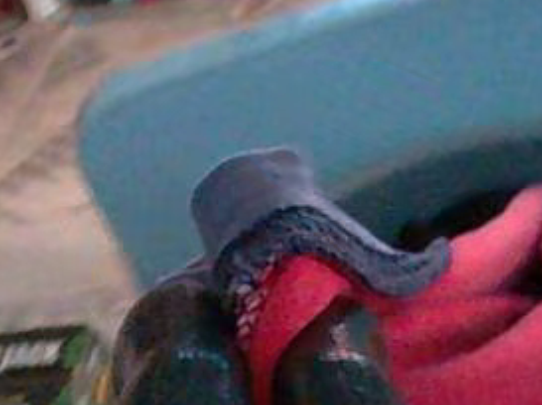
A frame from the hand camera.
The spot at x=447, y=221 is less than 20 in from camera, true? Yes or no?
yes
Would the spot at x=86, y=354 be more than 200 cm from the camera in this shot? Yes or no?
no
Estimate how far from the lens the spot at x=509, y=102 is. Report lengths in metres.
roughly 0.404 m
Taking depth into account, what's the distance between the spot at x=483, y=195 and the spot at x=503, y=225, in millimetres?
roughly 135 mm
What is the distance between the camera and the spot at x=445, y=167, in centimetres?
roughly 39.6 cm
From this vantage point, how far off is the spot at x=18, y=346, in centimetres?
roughly 87.7 cm
